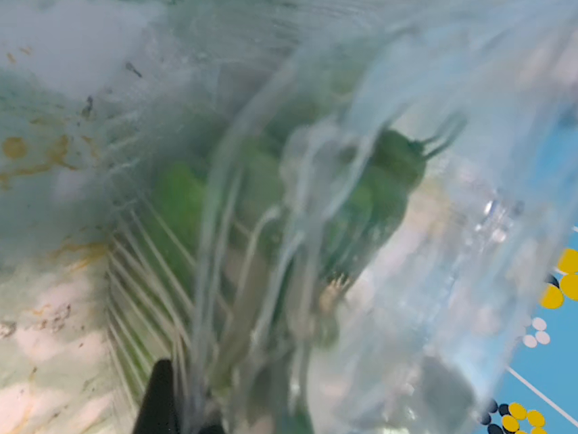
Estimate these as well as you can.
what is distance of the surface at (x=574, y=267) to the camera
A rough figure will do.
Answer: approximately 688 mm
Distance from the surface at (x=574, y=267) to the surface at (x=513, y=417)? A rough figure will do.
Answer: approximately 196 mm
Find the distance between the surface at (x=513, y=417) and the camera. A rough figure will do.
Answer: approximately 729 mm
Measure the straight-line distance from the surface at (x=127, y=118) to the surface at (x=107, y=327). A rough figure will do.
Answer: approximately 62 mm
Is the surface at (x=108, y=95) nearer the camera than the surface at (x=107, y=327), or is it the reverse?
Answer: the surface at (x=108, y=95)
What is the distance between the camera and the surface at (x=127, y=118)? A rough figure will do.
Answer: approximately 98 mm
